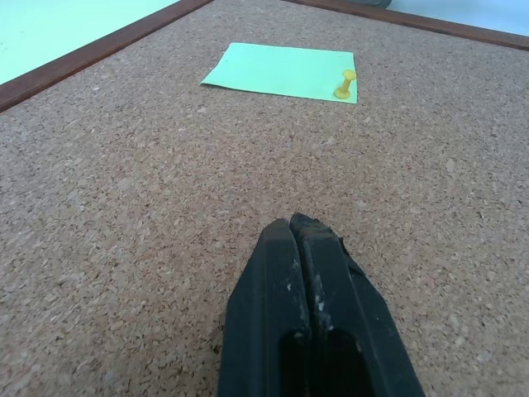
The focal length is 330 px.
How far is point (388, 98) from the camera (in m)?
0.16
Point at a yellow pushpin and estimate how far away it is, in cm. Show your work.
Location: (345, 83)
Edge pixels: (339, 98), (352, 70)
Span in the image = sqrt((352 - 339)^2 + (98 - 70)^2) = 31 px
Actual span: about 1.6 cm
Distance = focal length * actual span / span in the image = 330 * 1.6 / 31 = 17.0 cm
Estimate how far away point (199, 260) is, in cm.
9.8
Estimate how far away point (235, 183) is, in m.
0.12
